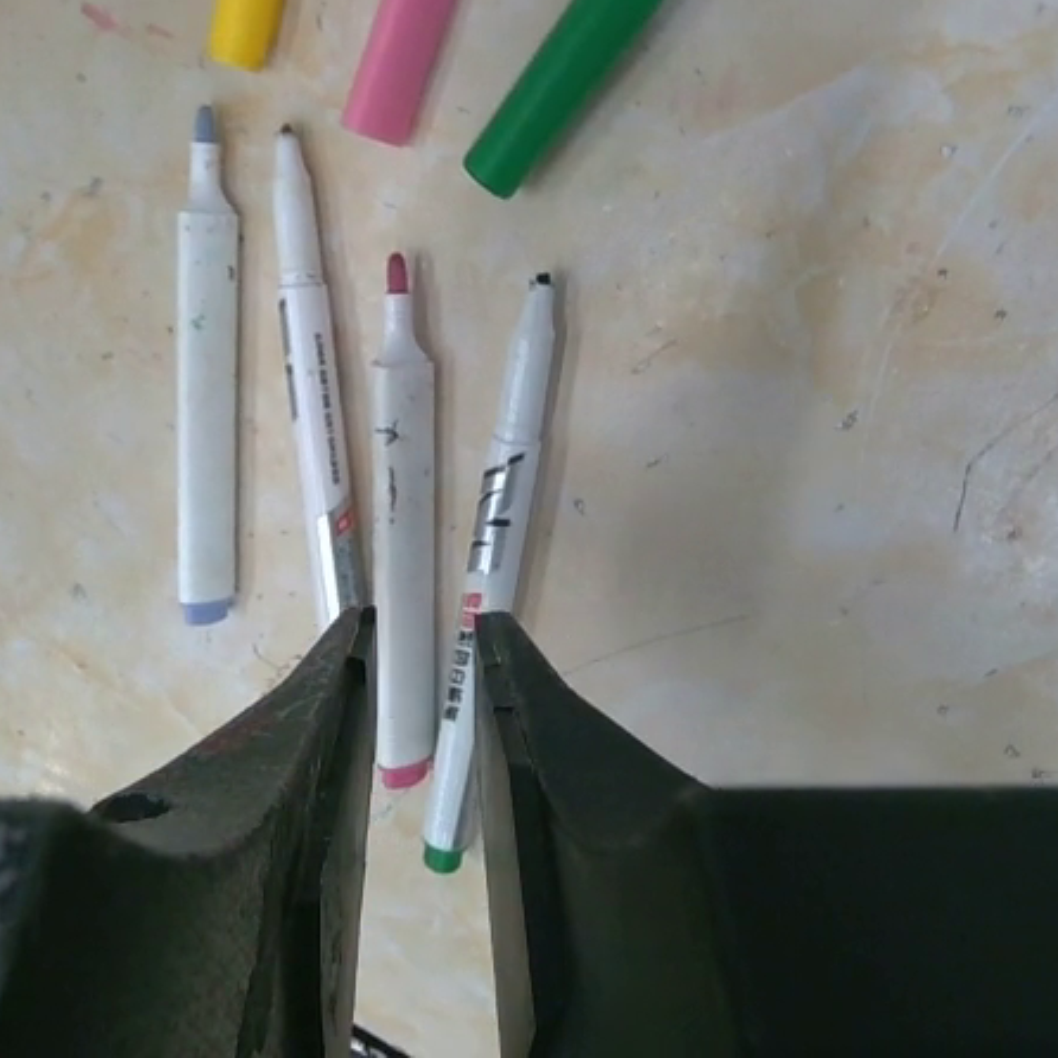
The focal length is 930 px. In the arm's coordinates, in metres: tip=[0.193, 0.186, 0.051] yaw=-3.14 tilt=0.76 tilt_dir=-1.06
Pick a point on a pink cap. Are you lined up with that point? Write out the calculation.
Pink cap: at (418, 1)
Where the gripper would land, going straight down: (505, 565)
Error right in the image ~ -0.018 m
Error up in the image ~ 0.101 m
Image right, in the arm's axes = (cos(yaw), sin(yaw)) = (cos(-3.14), sin(-3.14)) = (-1.000, -0.002)
Image up, in the arm's axes = (-sin(yaw), cos(yaw)) = (0.002, -1.000)
Move = error right * image right + error up * image up = -0.018 * (-1.000, -0.002) + 0.101 * (0.002, -1.000) = (0.018, -0.101) m
Goal = tip + move = (0.193, 0.186) + (0.018, -0.101) = (0.211, 0.085) m
Distance to move = sqrt(0.018**2 + (-0.101)**2) = 0.103 m
Lined up (within 0.02 m)? 0.103 >= 0.02, so no
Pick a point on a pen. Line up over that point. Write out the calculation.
Pen: at (508, 482)
Where the gripper would land, going straight down: (505, 565)
Error right in the image ~ 0.000 m
Error up in the image ~ 0.016 m
Image right, in the arm's axes = (cos(yaw), sin(yaw)) = (cos(-3.14), sin(-3.14)) = (-1.000, -0.002)
Image up, in the arm's axes = (-sin(yaw), cos(yaw)) = (0.002, -1.000)
Move = error right * image right + error up * image up = 0.000 * (-1.000, -0.002) + 0.016 * (0.002, -1.000) = (0.000, -0.016) m
Goal = tip + move = (0.193, 0.186) + (0.000, -0.016) = (0.193, 0.170) m
Distance to move = sqrt(0.000**2 + (-0.016)**2) = 0.016 m
Lined up before moving (within 0.02 m)? 0.016 < 0.02, so yes
